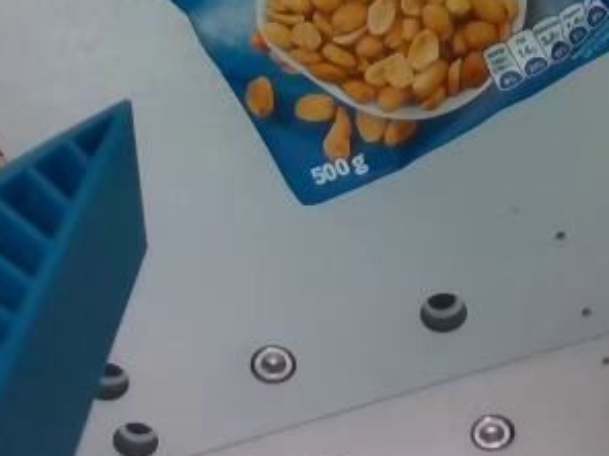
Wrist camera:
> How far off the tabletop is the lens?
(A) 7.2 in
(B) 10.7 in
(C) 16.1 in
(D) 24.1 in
C
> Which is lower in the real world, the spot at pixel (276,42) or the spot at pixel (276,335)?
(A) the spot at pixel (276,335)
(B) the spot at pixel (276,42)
A
